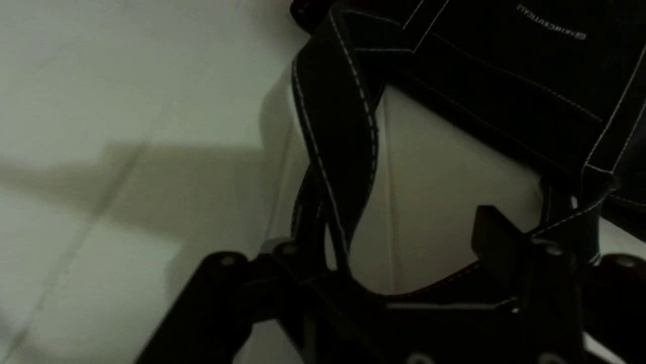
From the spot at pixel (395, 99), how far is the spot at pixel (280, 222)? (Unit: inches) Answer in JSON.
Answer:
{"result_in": 8.7}
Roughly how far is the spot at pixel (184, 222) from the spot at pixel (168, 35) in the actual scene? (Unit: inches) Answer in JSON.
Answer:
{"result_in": 7.5}
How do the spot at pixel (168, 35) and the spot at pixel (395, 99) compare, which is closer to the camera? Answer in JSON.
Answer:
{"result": "spot at pixel (168, 35)"}
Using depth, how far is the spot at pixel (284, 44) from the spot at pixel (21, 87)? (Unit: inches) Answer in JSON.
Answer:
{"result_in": 9.0}
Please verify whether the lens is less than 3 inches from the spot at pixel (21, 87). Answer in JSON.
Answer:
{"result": false}
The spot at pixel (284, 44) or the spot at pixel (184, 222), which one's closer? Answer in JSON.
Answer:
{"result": "spot at pixel (184, 222)"}
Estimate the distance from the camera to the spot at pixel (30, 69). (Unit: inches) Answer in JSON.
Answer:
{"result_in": 9.2}
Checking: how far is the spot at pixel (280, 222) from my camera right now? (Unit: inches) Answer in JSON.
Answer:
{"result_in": 9.0}
